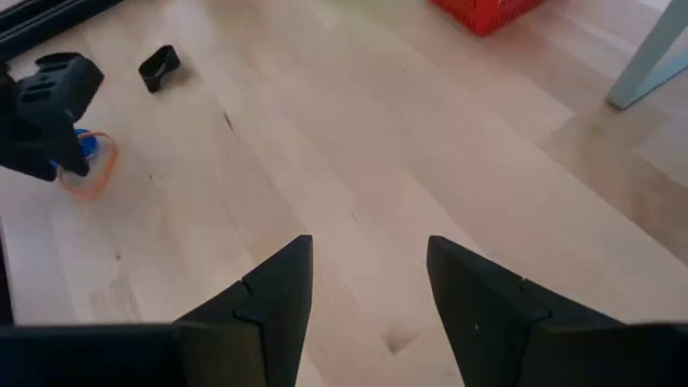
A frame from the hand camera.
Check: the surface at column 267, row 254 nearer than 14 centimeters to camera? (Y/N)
N
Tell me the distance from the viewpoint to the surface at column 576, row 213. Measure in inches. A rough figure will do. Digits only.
10
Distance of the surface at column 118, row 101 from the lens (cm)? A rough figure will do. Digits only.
37
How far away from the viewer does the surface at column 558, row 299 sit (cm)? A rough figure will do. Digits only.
7
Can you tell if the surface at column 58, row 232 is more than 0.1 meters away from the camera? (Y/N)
Y
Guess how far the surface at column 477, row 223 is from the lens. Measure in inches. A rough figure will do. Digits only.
10
